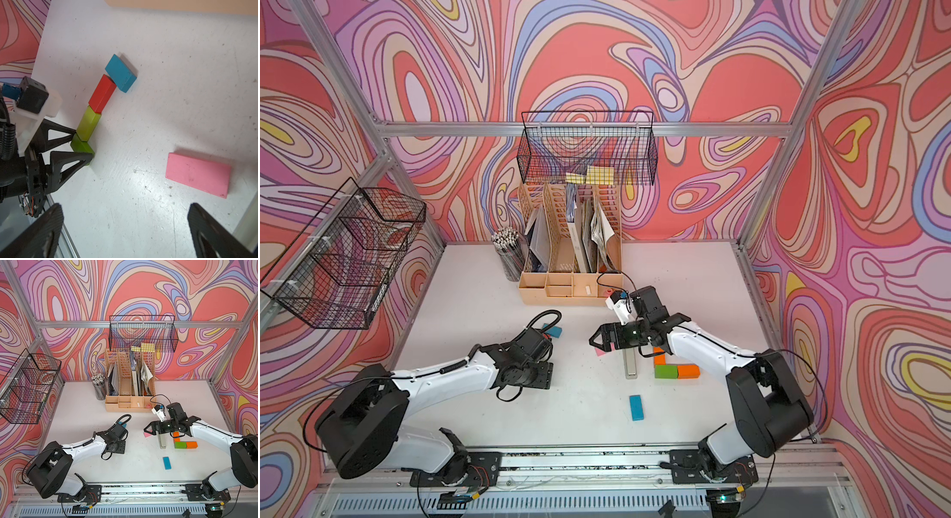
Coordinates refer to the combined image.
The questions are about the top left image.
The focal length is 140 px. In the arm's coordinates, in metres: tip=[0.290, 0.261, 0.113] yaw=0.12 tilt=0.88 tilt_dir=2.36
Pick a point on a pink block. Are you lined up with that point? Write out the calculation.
Pink block: pixel (197, 174)
Spot straight below the gripper: (179, 187)
Offset right in the picture ≈ 0.025 m
Offset up in the picture ≈ 0.016 m
Picture right, in the arm's axes = (cos(yaw), sin(yaw)) = (cos(0.12), sin(0.12)) = (0.993, 0.120)
Picture up, in the arm's axes = (-sin(yaw), cos(yaw)) = (-0.120, 0.993)
Move = offset right * picture right + offset up * picture up = 0.025 * (0.993, 0.120) + 0.016 * (-0.120, 0.993) = (0.023, 0.019) m
Target = tip + move = (0.290, 0.261) + (0.023, 0.019) = (0.313, 0.280) m
Length of the move = sqrt(0.023^2 + 0.019^2) = 0.030 m
Lined up (within 0.02 m)? 0.030 >= 0.02, so no
